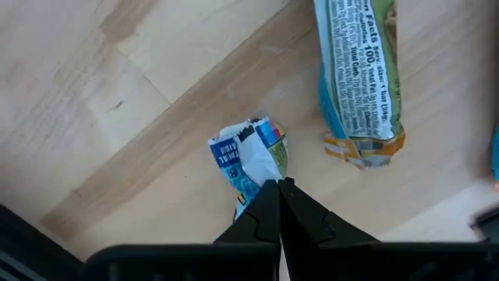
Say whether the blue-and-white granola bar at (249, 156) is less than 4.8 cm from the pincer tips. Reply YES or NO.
YES.
